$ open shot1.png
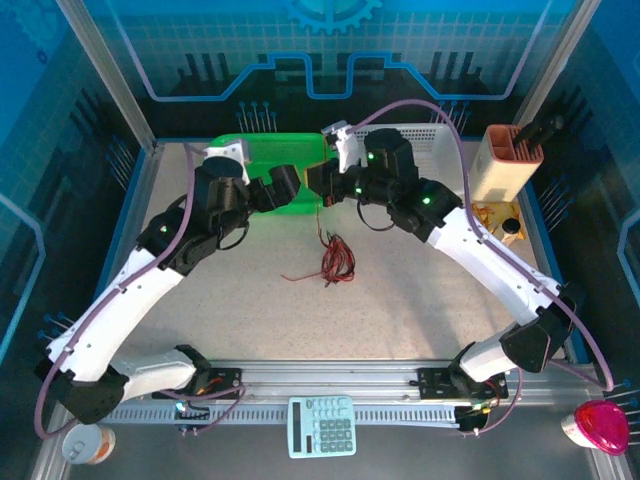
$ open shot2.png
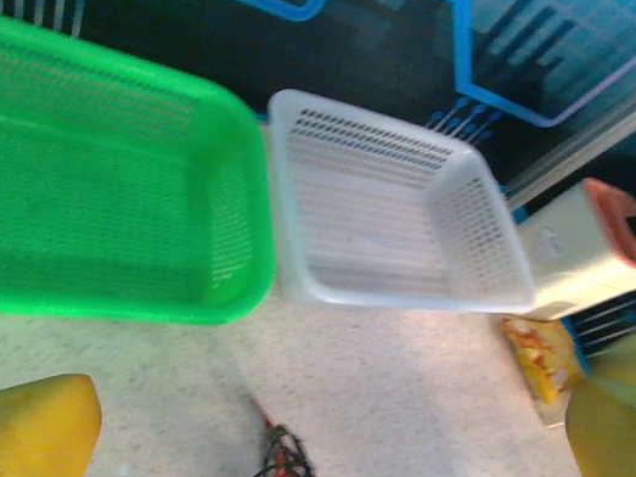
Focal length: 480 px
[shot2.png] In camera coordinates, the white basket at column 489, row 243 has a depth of 64.6cm.
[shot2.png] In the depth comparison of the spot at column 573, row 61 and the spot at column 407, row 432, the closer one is the spot at column 407, row 432.
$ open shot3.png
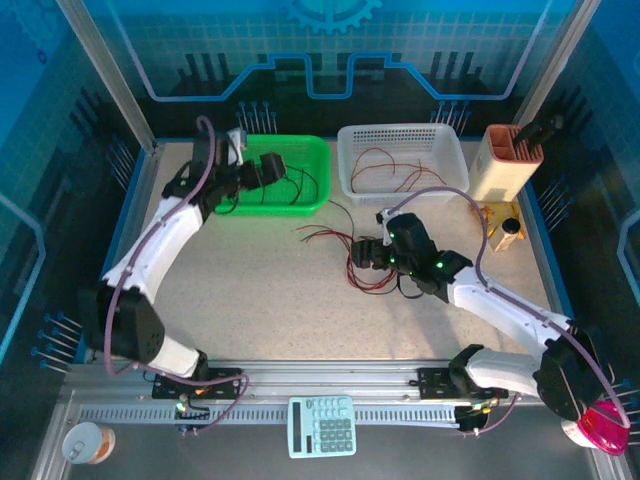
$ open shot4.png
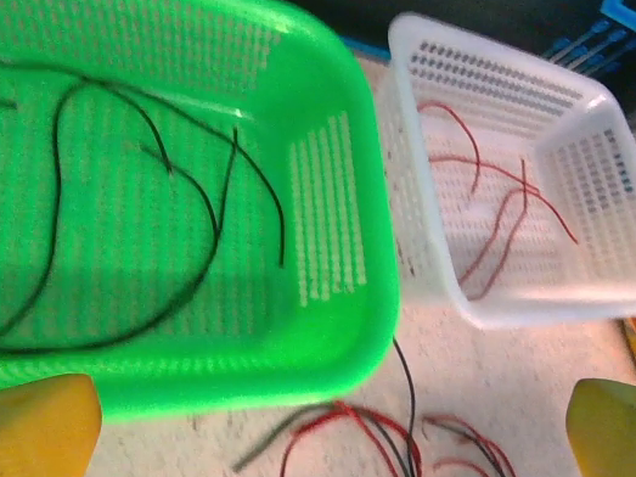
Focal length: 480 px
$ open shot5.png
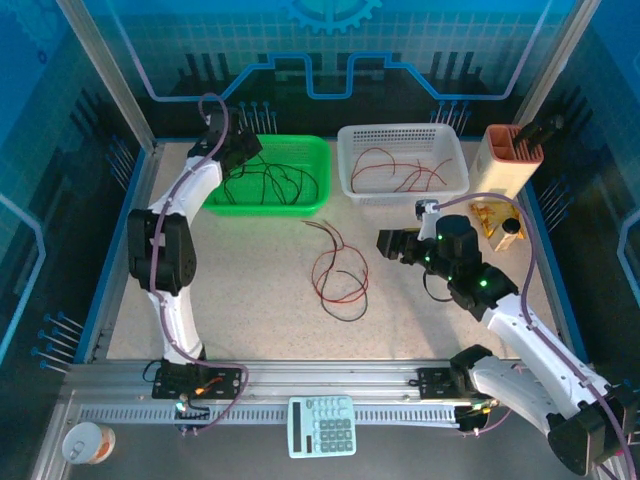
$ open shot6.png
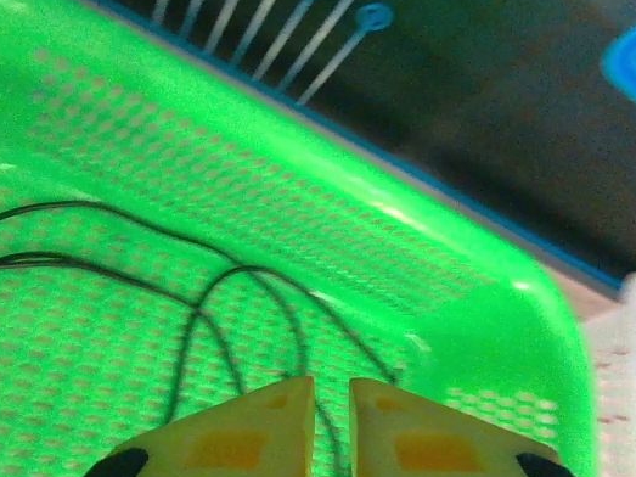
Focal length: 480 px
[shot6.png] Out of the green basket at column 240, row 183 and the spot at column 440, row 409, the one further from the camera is the green basket at column 240, row 183.
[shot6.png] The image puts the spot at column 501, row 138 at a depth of 33.5cm.
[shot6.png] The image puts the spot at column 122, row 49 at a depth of 17.8cm.
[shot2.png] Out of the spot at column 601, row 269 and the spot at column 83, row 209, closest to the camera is the spot at column 83, row 209.
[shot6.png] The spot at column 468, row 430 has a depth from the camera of 6.9cm.
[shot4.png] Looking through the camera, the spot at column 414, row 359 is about 41.5cm away.
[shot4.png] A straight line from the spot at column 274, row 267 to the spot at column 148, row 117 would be 14.5cm long.
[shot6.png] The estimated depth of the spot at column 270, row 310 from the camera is 27.8cm.
